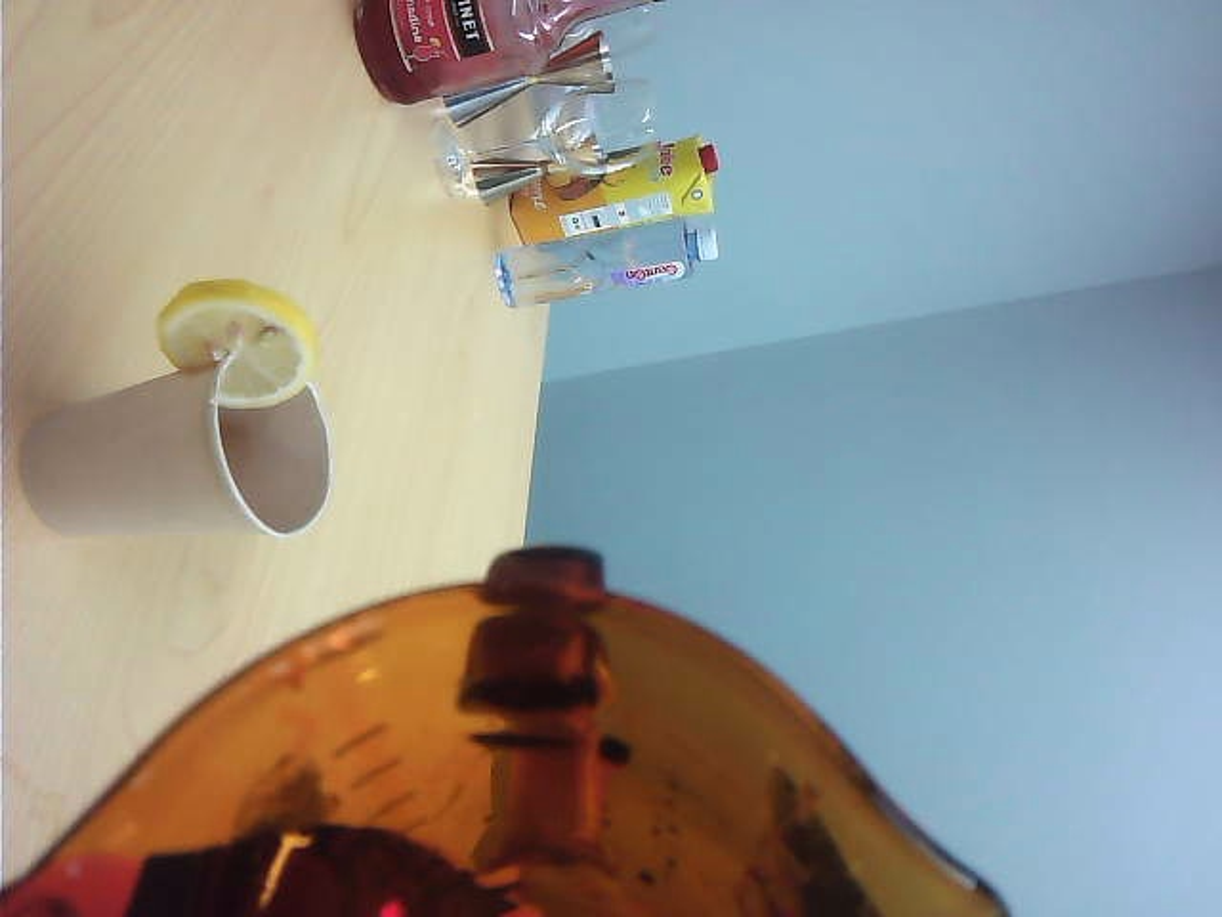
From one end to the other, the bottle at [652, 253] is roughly 24.0cm.
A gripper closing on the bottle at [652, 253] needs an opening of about 6.2cm.
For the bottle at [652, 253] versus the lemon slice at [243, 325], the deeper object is the bottle.
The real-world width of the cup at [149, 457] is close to 6.0cm.
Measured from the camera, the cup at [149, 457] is 31.3cm away.
